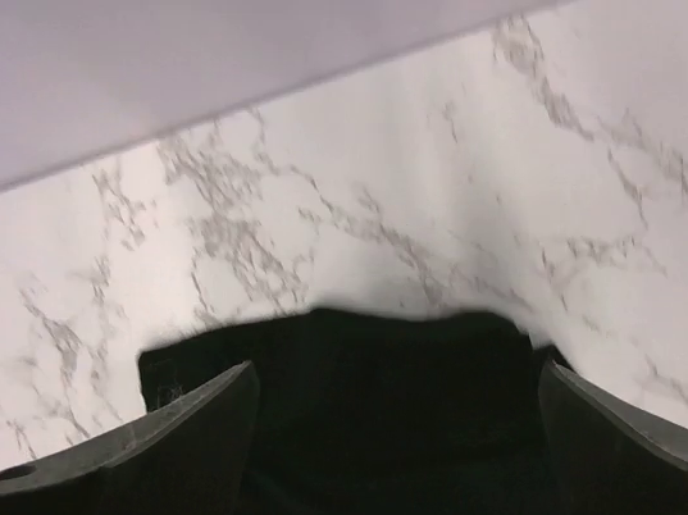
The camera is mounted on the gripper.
I want to know the distance between the gripper fingertips and the black cloth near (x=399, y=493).
[A] 0.050 m
[B] 0.101 m
=> B
